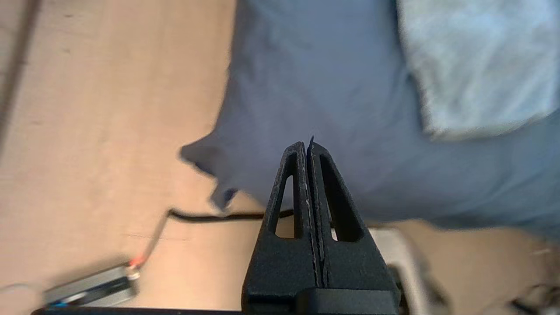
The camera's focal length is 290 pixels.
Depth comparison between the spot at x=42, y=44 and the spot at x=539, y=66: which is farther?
the spot at x=42, y=44

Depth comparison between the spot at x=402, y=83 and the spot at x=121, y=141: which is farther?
the spot at x=121, y=141

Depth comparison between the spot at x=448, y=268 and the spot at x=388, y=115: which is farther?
the spot at x=448, y=268

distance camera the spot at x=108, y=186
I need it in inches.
35.6 inches

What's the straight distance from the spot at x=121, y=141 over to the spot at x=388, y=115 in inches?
33.0 inches

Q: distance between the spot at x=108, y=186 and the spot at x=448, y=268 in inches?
47.8 inches

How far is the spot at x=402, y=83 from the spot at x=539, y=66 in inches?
8.2 inches

